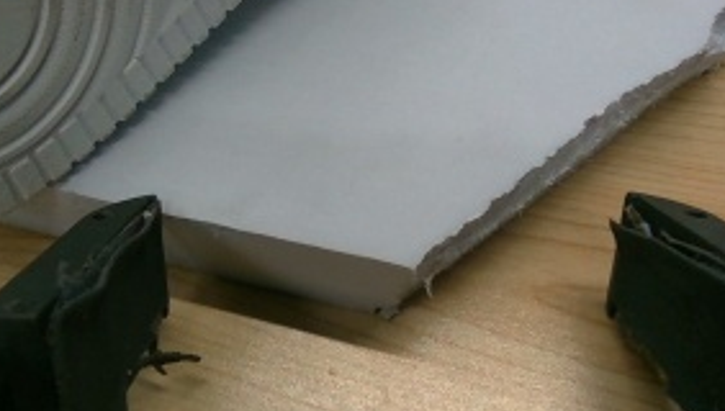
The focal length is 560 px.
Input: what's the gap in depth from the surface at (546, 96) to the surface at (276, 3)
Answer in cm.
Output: It's 2 cm deeper.
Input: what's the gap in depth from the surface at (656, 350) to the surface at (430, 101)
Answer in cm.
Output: It's 3 cm deeper.
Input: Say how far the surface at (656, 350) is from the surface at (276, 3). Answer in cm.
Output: Just about 11 cm.
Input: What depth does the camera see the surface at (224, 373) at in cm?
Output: 10 cm.
